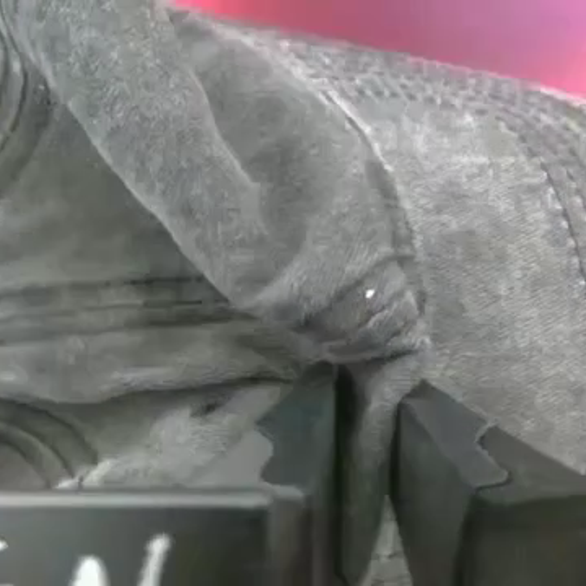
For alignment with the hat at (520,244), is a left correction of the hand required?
no
